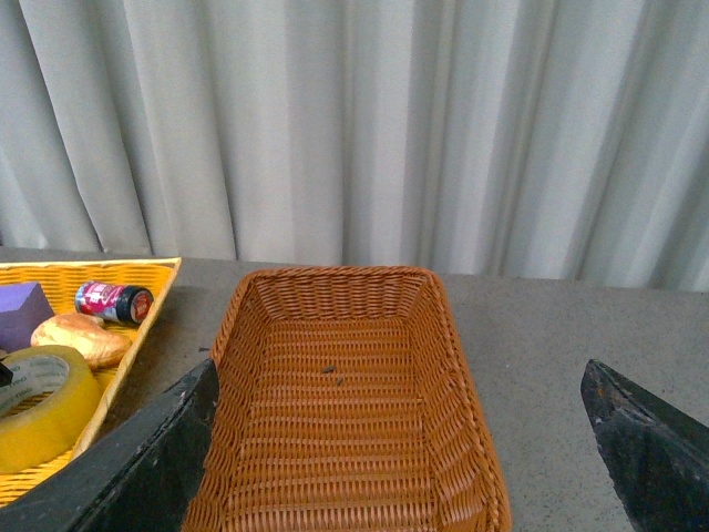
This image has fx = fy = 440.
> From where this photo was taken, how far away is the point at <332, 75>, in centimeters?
55.2 cm or so.
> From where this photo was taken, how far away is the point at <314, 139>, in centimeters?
58.1 cm or so.
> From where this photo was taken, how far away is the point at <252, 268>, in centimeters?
68.9 cm or so.
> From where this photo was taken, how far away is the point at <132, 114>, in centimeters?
60.3 cm or so.
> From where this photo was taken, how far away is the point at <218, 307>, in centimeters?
59.5 cm or so.
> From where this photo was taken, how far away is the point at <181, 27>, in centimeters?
51.9 cm or so.
